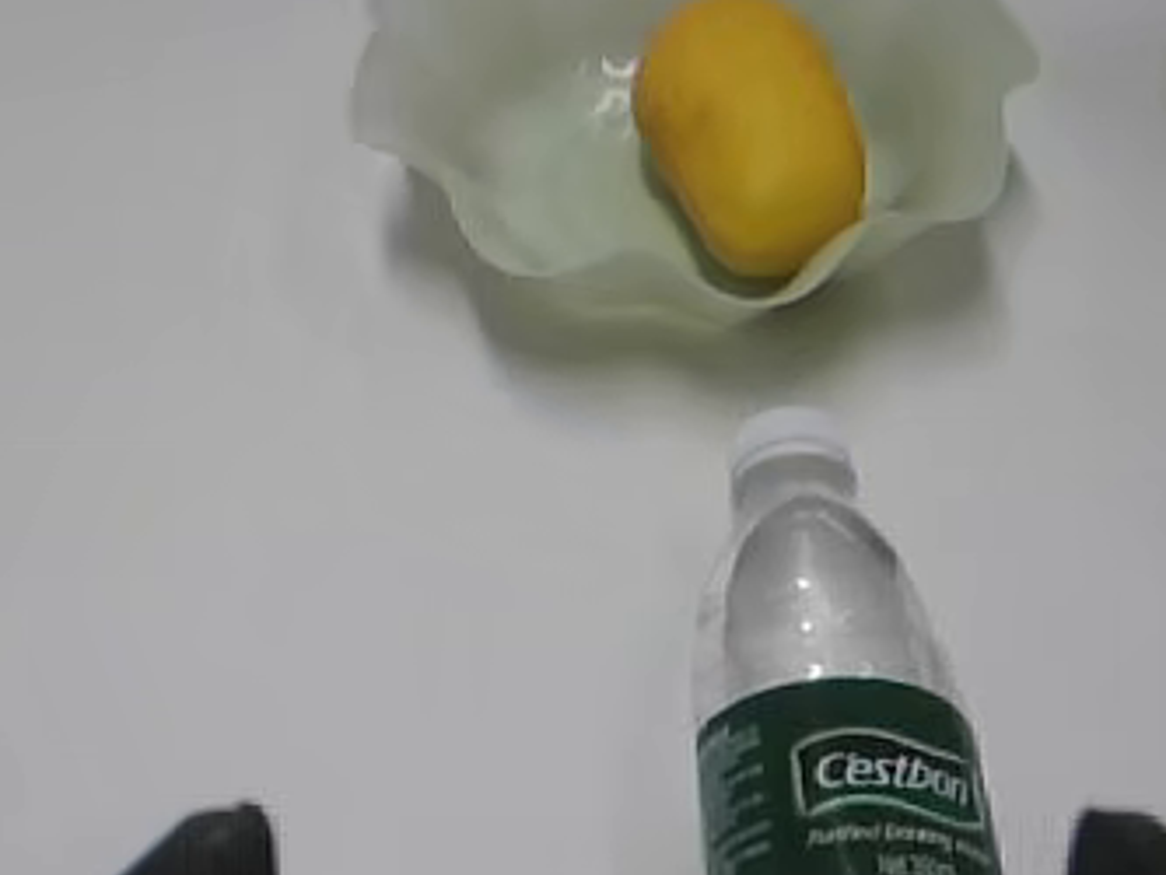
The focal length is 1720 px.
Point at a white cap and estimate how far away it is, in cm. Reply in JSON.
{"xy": [782, 432], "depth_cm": 42.9}
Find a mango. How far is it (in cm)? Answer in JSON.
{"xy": [744, 113], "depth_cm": 51.2}
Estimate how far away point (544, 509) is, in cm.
47.1
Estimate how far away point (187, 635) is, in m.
0.44
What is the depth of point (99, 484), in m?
0.47
